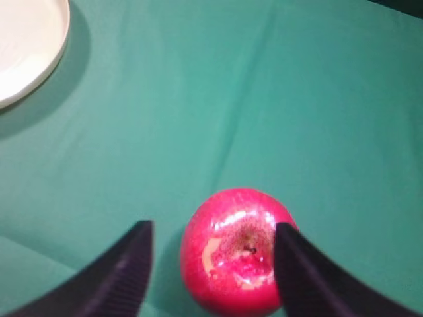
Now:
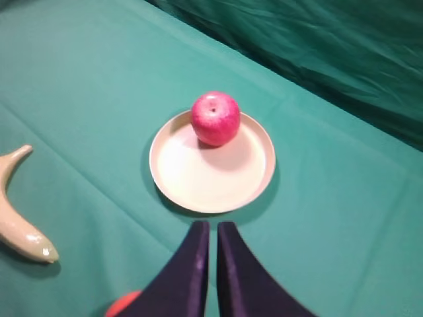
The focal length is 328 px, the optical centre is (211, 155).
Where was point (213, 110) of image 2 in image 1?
out of view
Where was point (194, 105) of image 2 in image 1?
out of view
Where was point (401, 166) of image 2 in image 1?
out of view
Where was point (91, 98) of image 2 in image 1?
out of view
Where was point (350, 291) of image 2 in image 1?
[197, 169]
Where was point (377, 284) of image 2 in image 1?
[233, 151]
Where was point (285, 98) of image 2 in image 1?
out of view
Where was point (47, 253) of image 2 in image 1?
out of view
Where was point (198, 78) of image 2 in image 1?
out of view
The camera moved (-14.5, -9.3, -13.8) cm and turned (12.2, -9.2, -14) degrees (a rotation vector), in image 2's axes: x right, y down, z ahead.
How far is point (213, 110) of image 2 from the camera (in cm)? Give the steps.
In image 1: out of view, so can't triangulate
Depth by eye ≈ 45.8 cm
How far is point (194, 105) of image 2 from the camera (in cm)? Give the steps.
In image 1: out of view, so can't triangulate
Depth by eye ≈ 47.3 cm
